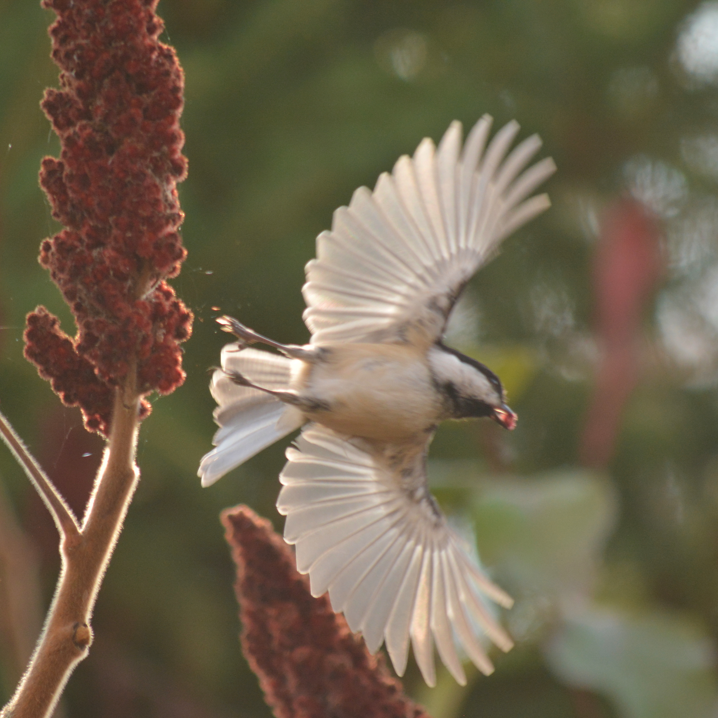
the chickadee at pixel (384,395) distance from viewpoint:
49.4 cm
